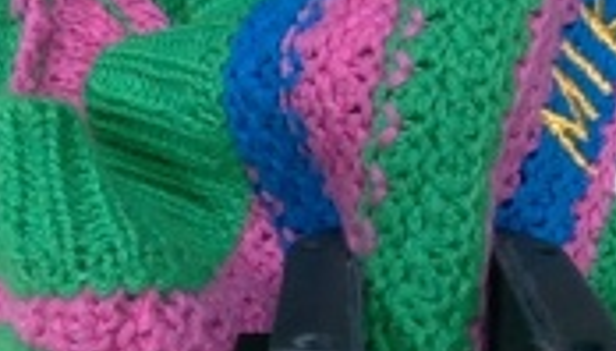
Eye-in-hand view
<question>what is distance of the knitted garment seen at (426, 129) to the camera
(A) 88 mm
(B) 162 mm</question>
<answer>(A)</answer>
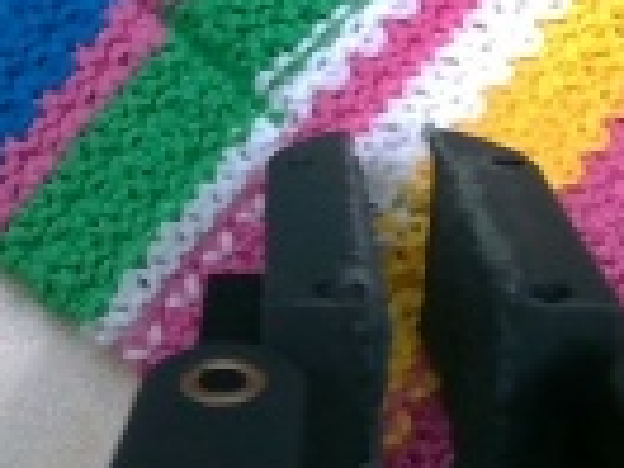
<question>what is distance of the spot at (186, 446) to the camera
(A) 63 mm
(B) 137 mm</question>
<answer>(A)</answer>
